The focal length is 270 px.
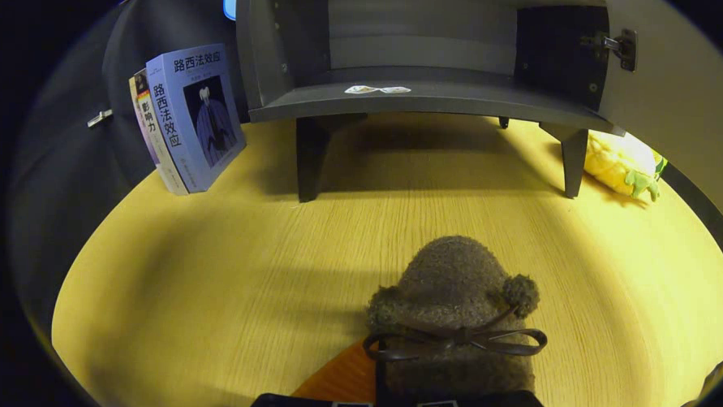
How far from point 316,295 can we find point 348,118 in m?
0.193

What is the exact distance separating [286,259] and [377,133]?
284 mm

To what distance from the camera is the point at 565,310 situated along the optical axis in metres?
0.152

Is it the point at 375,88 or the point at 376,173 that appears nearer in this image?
the point at 375,88

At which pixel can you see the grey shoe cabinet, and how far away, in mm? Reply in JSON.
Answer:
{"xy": [432, 96], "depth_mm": 194}

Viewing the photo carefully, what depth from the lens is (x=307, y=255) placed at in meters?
0.235

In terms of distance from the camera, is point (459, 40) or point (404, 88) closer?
point (404, 88)

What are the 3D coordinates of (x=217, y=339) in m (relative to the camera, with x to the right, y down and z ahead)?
(-0.126, 0.124, 0.169)

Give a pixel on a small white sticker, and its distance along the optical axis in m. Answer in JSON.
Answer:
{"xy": [366, 88], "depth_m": 0.227}

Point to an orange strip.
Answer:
[342,381]

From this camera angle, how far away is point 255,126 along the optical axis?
22.26 inches

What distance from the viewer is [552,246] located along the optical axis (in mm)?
207

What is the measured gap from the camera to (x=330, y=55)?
0.426 metres

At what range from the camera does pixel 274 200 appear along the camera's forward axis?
1.009 feet

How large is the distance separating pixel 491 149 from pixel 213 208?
40.6cm

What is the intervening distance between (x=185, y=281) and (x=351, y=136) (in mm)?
338

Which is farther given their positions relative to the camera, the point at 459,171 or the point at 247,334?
the point at 459,171

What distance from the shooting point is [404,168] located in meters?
0.331

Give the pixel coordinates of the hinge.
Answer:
[618, 45]

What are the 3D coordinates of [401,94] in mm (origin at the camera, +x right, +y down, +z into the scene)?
(29, -102, 198)

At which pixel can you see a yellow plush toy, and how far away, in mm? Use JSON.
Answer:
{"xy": [622, 164], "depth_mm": 230}

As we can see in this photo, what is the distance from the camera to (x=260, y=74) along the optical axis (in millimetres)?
203

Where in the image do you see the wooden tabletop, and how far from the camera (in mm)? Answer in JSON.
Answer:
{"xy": [213, 278], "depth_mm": 221}
